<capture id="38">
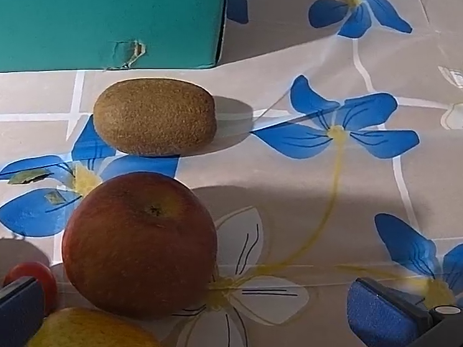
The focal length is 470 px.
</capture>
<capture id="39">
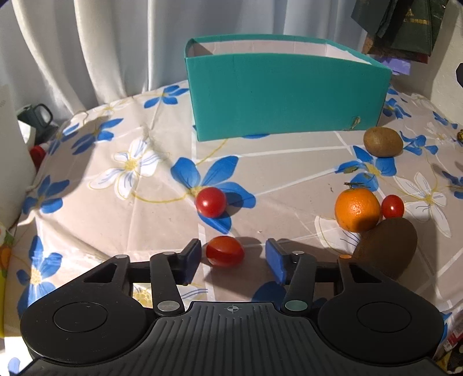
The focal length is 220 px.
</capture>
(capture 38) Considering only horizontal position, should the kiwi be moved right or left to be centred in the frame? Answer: right
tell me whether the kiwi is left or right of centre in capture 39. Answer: right
